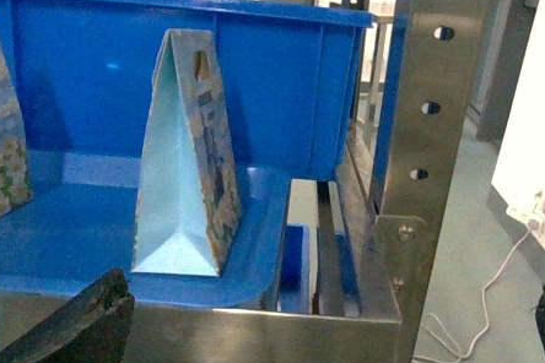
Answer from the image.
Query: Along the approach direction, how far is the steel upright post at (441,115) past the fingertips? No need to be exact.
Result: 248 millimetres.
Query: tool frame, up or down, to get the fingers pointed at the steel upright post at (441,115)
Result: Down.
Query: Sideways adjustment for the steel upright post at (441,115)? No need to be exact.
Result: Right by 93 millimetres.
